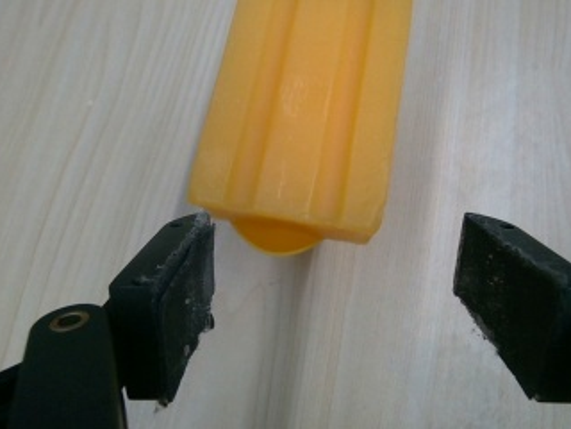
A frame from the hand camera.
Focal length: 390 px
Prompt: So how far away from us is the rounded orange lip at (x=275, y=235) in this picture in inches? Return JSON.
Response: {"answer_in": 6.0}

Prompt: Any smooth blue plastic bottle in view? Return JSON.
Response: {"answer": false}

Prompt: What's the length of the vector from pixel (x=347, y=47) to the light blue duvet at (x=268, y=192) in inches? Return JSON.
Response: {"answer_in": null}

